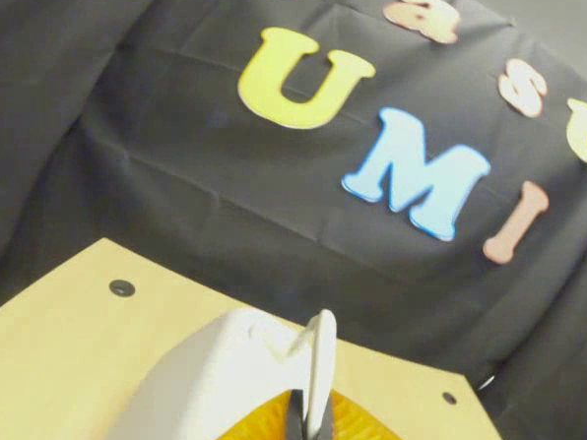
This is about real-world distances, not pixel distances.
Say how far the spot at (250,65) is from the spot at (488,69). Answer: 805 millimetres
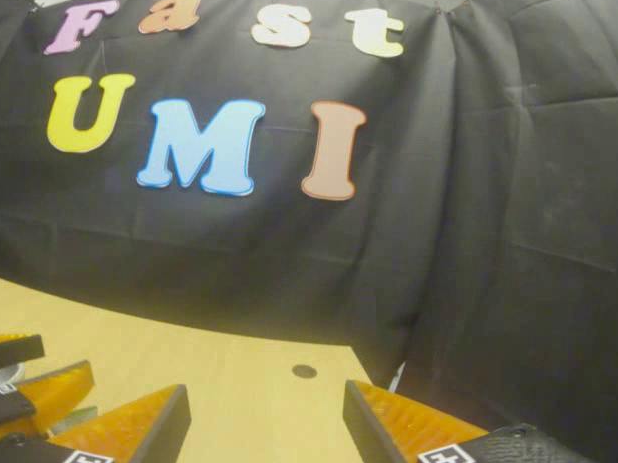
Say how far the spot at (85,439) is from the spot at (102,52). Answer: 1199 millimetres
